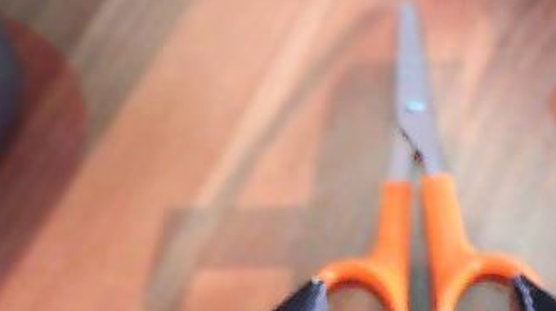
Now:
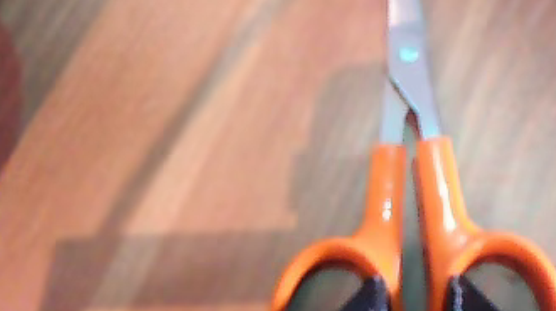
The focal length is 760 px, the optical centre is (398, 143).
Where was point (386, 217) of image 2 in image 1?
[395, 241]
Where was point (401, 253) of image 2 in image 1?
[408, 270]
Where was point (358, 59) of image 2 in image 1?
[370, 99]
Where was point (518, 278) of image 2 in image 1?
[505, 290]
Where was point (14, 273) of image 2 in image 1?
[74, 277]
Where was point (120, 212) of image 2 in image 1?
[165, 227]
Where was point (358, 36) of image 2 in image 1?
[371, 79]
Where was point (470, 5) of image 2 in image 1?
[469, 54]
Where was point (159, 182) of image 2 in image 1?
[198, 202]
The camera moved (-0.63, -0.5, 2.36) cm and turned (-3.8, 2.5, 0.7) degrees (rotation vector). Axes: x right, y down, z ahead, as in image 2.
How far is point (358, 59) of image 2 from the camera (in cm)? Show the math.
In image 1: (370, 99)
Lens distortion: small
With the camera's turn undone = (370, 99) rotated by (3.8, -2.5, -0.7) degrees = (336, 49)
Shift in x = 336 - 358 = -22 px
Pixels from centre = 336 - 398 = -62 px
Depth = (focal length × move right - pixels from centre × move ahead) / shift = (760 × (-0.63) - (-62) × 2.36) / (-22) = (-478.8 - (-146.32)) / (-22) = -332.48 / (-22) = 15.1 cm
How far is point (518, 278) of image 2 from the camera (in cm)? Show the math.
In image 1: (505, 290)
Lens distortion: small
With the camera's turn undone = (505, 290) rotated by (3.8, -2.5, -0.7) degrees = (472, 237)
Shift in x = 472 - 518 = -46 px
Pixels from centre = 472 - 398 = 74 px
Depth = (focal length × move right - pixels from centre × move ahead) / shift = (760 × (-0.63) - 74 × 2.36) / (-46) = (-478.8 - 174.64) / (-46) = -653.44 / (-46) = 14.2 cm
